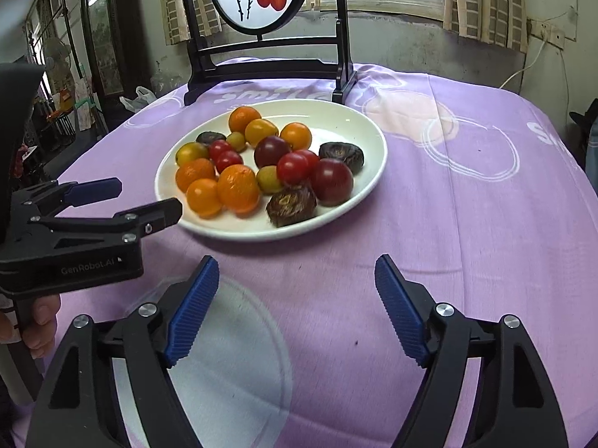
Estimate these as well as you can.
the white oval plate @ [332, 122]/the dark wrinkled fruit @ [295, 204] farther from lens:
white oval plate
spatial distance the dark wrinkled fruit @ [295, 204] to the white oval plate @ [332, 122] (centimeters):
17.2
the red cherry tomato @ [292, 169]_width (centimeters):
2.9
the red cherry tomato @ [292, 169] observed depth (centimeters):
21.7
